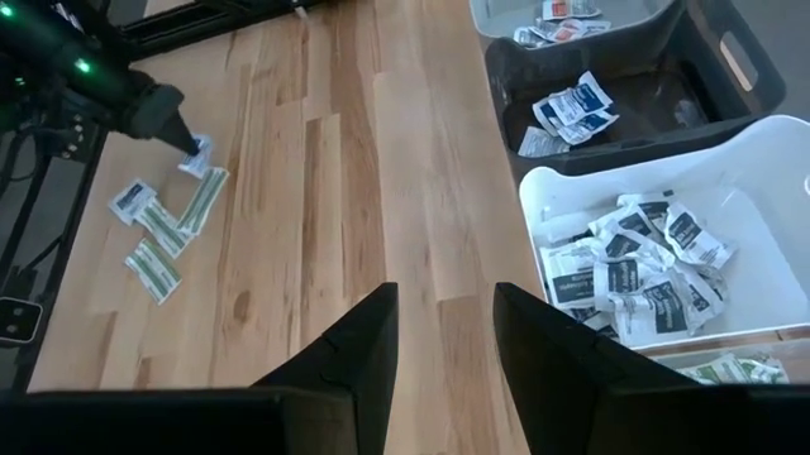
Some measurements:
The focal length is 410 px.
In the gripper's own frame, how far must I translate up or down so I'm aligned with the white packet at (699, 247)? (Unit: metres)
Go 0.067 metres down.

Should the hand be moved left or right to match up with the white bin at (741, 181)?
Going by the photo, right.

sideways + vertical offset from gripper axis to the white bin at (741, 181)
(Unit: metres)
It's 0.253 metres right and 0.024 metres down.

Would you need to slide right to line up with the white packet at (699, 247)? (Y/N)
Y

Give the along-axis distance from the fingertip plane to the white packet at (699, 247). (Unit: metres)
0.189 metres more.

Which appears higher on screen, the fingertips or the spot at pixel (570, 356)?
The fingertips are higher in the photo.

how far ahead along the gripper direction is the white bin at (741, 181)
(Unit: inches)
Roughly 8.7 inches.

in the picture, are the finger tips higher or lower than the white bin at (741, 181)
The finger tips are lower in the picture.

